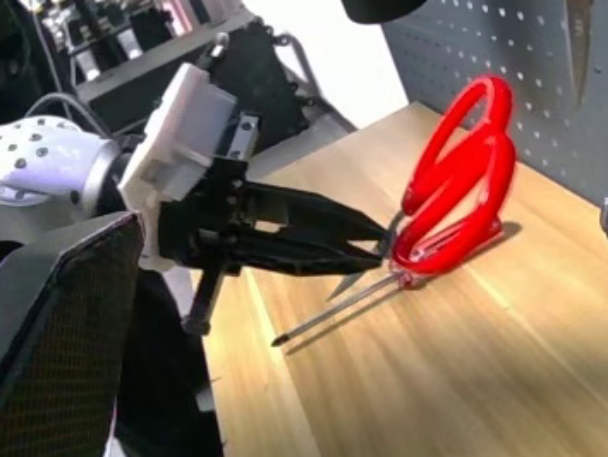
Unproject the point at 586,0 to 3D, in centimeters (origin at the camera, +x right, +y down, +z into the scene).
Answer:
(12.5, -10.1, 29.2)

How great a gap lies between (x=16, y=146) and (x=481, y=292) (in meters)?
0.287

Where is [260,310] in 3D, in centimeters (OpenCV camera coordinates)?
(-3.3, 6.2, 52.5)

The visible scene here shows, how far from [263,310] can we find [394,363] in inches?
5.55

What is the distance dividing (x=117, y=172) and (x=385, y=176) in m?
0.334

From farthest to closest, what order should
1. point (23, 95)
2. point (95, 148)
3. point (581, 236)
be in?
point (23, 95), point (581, 236), point (95, 148)

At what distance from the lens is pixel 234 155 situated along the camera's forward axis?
0.329 m

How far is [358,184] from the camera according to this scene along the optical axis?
636 mm

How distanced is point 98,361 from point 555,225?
42.5 centimetres

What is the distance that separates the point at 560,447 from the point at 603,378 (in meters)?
0.045

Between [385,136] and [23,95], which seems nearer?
[385,136]

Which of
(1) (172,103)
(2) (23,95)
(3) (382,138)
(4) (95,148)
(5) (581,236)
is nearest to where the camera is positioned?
(1) (172,103)

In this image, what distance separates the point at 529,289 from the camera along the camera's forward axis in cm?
41.8

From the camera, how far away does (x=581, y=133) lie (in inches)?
16.61

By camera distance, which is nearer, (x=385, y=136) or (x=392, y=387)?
(x=392, y=387)

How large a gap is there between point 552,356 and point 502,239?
0.124 meters

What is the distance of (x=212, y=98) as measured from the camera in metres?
0.303

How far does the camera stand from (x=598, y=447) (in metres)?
0.311

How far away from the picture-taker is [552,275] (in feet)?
1.379

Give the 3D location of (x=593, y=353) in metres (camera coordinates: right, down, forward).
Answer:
(0.151, 0.065, 0.356)

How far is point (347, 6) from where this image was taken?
0.436 metres

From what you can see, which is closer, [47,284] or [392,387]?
[47,284]

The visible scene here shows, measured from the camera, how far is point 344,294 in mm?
497
